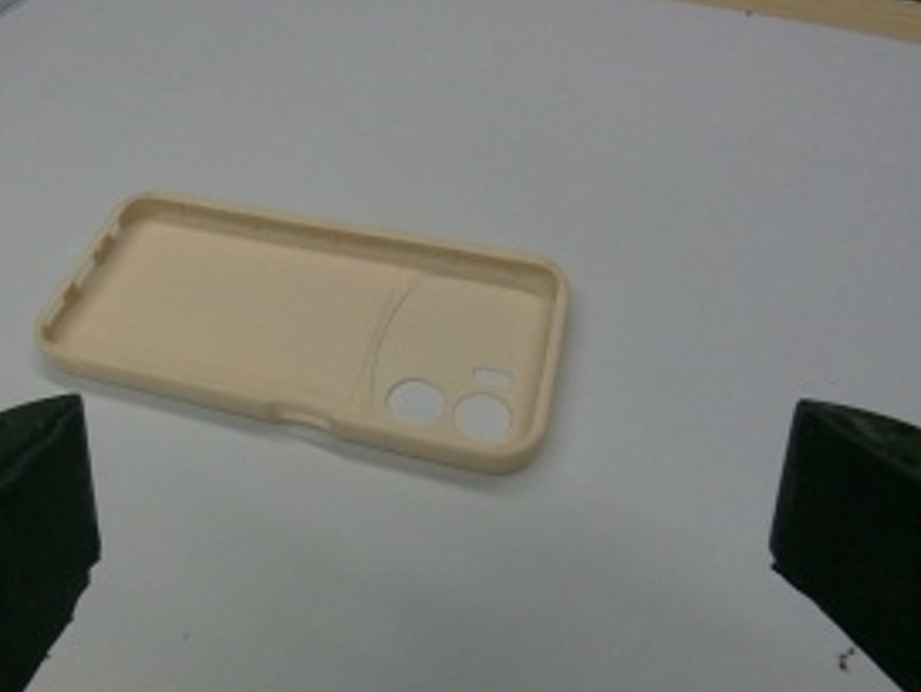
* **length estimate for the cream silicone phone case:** 6.7 inches.
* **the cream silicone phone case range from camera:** 9.6 inches.
